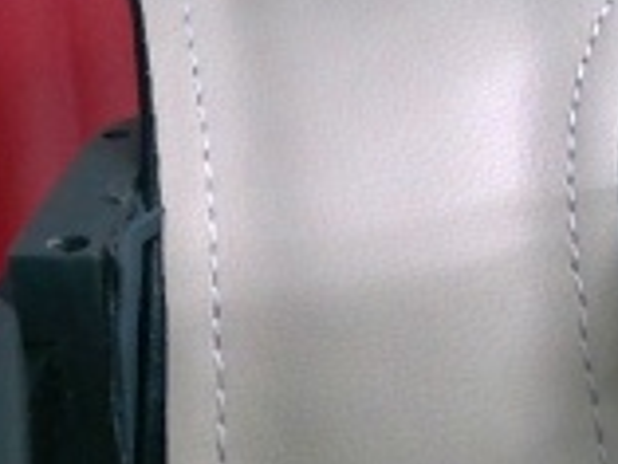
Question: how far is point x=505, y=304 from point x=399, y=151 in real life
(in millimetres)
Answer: 20 millimeters

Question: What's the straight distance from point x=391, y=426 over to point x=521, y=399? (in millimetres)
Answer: 14 millimeters

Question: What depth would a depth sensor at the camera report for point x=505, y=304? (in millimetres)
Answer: 90 millimeters

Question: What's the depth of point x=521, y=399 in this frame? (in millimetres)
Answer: 89 millimeters

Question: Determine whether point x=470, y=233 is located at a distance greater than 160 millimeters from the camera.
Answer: no

